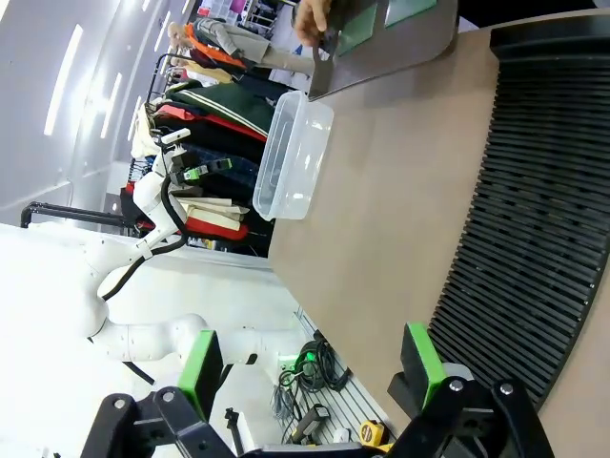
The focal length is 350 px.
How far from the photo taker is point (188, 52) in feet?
10.836

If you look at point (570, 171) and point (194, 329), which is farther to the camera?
point (194, 329)

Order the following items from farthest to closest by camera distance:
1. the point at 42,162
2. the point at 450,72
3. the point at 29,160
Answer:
the point at 42,162, the point at 29,160, the point at 450,72

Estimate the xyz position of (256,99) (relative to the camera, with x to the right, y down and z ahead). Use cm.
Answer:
(-28.0, -78.0, 184.7)

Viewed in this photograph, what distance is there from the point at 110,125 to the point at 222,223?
4321 millimetres

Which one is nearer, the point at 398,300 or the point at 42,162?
the point at 398,300

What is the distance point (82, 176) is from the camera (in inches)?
161.24

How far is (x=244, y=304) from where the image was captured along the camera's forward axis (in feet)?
6.951

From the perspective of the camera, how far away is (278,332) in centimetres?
103.7

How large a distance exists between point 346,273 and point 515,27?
19.89 inches

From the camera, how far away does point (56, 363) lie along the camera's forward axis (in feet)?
5.655

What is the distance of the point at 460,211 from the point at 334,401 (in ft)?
2.118

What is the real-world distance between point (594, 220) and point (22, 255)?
2.314 meters

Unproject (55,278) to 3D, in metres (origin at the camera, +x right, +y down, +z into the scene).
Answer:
(-1.453, 0.242, 1.613)

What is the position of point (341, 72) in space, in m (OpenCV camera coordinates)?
(0.075, -0.347, 0.667)

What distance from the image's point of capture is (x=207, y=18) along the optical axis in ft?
8.964

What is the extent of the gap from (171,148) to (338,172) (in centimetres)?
44.1

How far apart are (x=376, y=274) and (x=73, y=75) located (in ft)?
12.527

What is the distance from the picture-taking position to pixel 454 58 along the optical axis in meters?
0.445

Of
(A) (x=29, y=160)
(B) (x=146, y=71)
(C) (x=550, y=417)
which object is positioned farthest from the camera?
(B) (x=146, y=71)

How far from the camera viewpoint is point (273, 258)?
1060mm

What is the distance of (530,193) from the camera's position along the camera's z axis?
299 millimetres

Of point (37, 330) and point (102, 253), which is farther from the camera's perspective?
point (37, 330)
